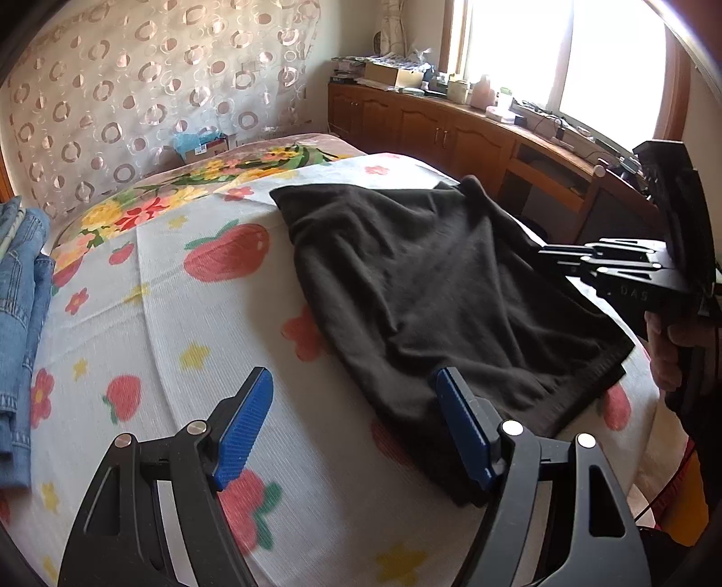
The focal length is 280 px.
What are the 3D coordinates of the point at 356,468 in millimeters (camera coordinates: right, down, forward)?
(1, 78, 118)

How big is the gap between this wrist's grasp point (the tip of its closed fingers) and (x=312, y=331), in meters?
0.049

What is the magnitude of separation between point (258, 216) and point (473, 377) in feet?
0.750

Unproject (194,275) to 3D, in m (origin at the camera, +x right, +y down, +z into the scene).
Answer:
(-0.126, -0.023, 0.194)

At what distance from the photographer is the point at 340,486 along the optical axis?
0.365 ft

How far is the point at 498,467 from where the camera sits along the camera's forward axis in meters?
0.059

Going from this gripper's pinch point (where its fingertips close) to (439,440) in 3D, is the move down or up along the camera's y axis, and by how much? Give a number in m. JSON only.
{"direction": "down", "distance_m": 0.027}

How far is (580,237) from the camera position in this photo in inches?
22.10

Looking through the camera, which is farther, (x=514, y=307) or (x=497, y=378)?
(x=514, y=307)

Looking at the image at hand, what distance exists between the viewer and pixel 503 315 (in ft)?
0.550

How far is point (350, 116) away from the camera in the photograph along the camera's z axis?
1587mm

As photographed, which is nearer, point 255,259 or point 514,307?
point 514,307

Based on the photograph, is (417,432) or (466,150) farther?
(466,150)

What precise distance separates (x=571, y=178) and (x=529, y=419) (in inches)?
48.79

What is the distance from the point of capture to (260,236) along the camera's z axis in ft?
0.749

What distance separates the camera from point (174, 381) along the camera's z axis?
0.138 m

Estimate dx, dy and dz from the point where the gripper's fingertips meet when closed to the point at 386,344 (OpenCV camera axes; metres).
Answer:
(0.019, -0.013, 0.025)

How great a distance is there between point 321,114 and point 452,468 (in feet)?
7.187

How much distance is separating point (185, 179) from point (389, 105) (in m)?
1.175

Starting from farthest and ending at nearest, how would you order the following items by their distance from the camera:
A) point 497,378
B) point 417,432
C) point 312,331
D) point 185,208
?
point 185,208 > point 312,331 > point 497,378 > point 417,432

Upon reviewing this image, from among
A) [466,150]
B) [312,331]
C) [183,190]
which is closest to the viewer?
[312,331]

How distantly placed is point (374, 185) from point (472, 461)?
29.6 centimetres

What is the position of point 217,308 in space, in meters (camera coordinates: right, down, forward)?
(-0.093, 0.003, 0.175)

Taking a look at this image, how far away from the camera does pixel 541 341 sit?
160mm

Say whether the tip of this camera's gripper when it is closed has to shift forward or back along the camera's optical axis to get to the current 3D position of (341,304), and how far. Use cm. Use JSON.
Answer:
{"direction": "forward", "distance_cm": 3.8}

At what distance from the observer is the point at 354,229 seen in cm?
19.8

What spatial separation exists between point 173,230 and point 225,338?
0.520ft
